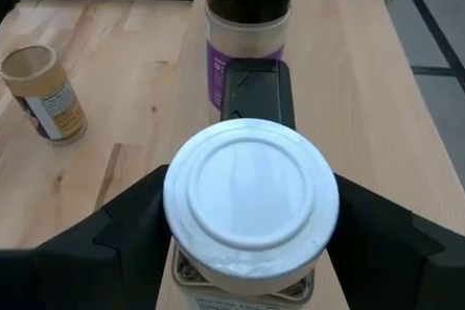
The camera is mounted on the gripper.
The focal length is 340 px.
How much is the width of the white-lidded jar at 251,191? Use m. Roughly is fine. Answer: The physical width of the white-lidded jar at 251,191 comes out to 0.04 metres.
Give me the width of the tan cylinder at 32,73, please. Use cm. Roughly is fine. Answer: The tan cylinder at 32,73 has a width of 5 centimetres.
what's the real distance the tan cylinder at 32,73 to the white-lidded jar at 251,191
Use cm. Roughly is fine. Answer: The real-world distance between the tan cylinder at 32,73 and the white-lidded jar at 251,191 is approximately 35 centimetres.
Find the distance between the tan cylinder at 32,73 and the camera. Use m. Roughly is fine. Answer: The camera is separated from the tan cylinder at 32,73 by 0.36 metres.
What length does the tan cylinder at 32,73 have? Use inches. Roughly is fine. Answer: At full length, the tan cylinder at 32,73 measures close to 5 inches.
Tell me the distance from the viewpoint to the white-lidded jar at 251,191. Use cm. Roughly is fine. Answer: The white-lidded jar at 251,191 lies at roughly 8 centimetres from the camera.
